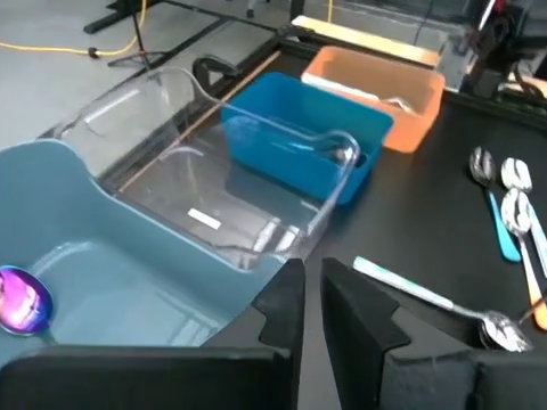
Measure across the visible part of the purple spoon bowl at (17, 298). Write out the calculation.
Actual size ~ 5.0 cm
Edges: (10, 333), (26, 271)
Size in the image = sqrt((26 - 10)**2 + (333 - 271)**2) = 64 px
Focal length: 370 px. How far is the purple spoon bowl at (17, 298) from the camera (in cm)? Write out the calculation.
Depth = focal length * actual size / size in the image = 370 * 5.0 / 64 = 28.9 cm
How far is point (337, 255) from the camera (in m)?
0.390
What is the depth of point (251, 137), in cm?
43.5
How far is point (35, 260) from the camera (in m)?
0.350
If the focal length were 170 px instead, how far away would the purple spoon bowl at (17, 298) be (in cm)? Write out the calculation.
Depth = focal length * actual size / size in the image = 170 * 5.0 / 64 = 13.3 cm
